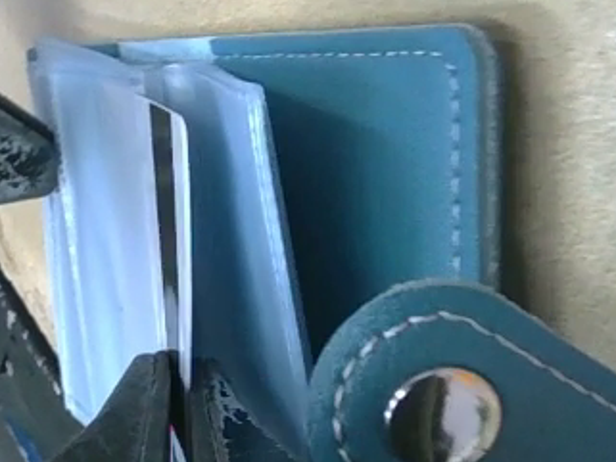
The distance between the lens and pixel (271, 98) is 122 millimetres.
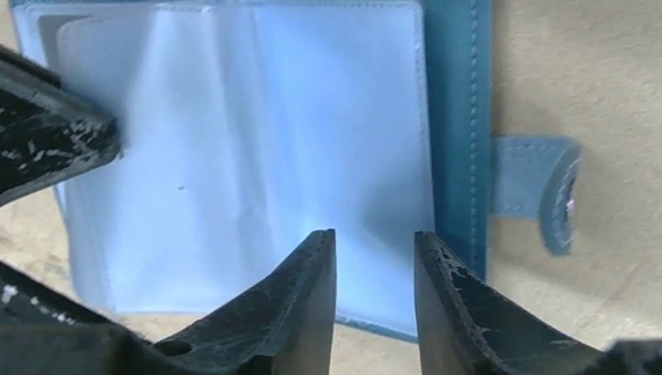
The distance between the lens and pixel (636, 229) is 142 millimetres.
